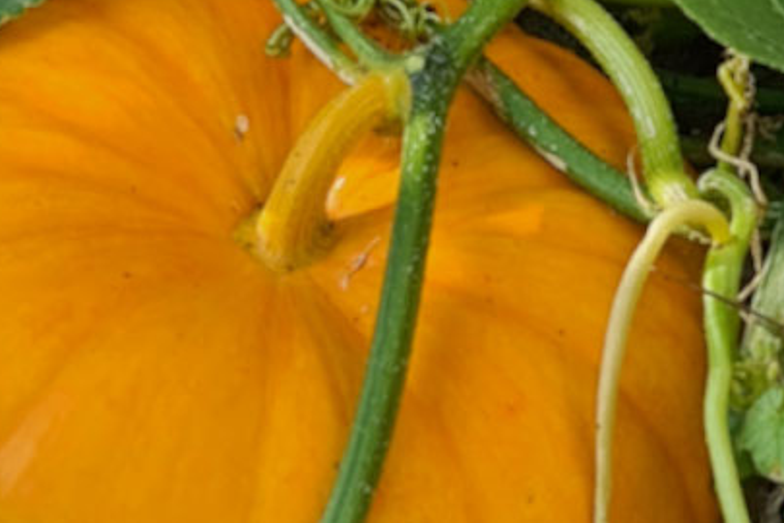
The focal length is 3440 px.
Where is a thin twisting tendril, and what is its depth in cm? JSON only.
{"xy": [606, 432], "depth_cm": 138.7}
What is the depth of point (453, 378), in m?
1.410
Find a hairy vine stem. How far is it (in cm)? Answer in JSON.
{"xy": [723, 458], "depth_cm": 137.8}
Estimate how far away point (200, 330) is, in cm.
139.8
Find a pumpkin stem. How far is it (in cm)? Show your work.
Pixel: (320, 167)
Opposite edges: (262, 260), (388, 70)
Apparent size = √((388 − 262)² + (260 − 70)²) = 228 px
True size ≈ 9.4 cm
Depth = focal length × true size / apparent size = 3440 × 9.4 / 228 = 141.8 cm
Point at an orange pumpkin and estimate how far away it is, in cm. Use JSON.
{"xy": [233, 405], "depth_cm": 138.6}
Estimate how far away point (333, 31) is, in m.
1.476
